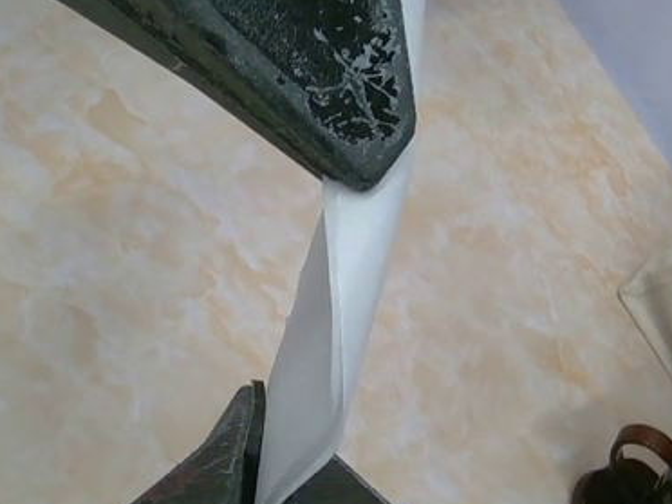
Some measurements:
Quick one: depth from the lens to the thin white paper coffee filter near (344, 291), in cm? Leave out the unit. 9.2
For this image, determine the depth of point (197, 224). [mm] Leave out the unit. 384
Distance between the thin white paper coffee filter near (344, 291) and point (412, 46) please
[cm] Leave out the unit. 3.7
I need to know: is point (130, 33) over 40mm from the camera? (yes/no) yes
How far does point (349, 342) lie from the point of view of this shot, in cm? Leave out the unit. 9.2
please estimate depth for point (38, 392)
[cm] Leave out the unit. 30.3
